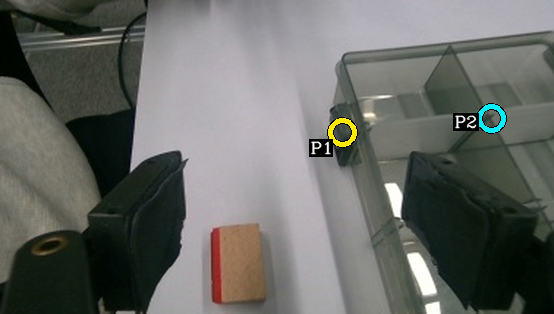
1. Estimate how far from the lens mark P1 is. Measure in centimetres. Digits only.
16.9
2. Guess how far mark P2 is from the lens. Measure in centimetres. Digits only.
16.0
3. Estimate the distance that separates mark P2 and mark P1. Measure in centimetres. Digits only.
7.3
